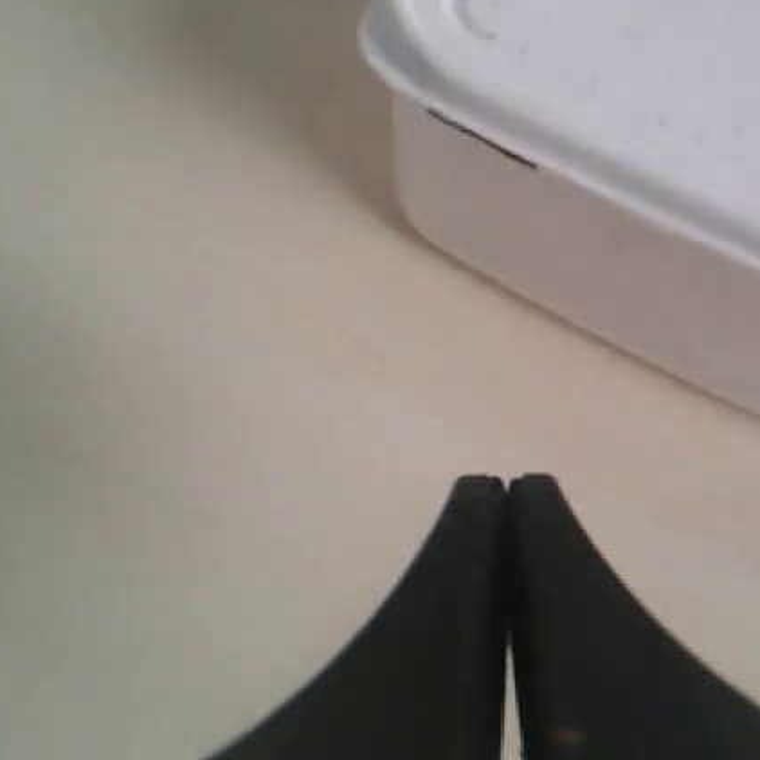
Q1. How far forward must the end effector still travel before its fingertips draw even with the white container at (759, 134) (millimeters)? Roughly is fine. Answer in JSON.
A1. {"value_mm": 77}

Q2. Is the white container on the left or right of the gripper as seen in the photo? Answer in JSON.
A2. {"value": "right"}

Q3. I'd like to know the vertical offset, gripper frame, from my fingers' line to the white container. Answer in millimeters. Roughly is fine. Answer in JSON. Count up as positive.
A3. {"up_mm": 41}

